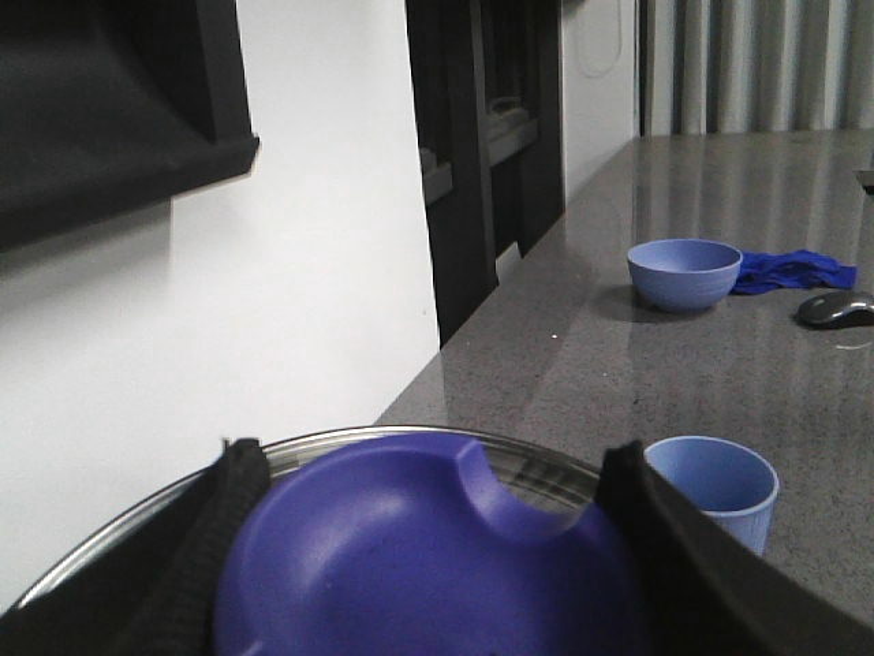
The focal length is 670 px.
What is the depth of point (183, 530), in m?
0.08
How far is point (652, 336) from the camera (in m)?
0.84
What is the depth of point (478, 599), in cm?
10.2
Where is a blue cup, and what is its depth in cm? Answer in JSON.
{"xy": [710, 484], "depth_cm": 44.8}
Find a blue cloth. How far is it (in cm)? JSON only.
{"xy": [792, 267], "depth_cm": 95.5}
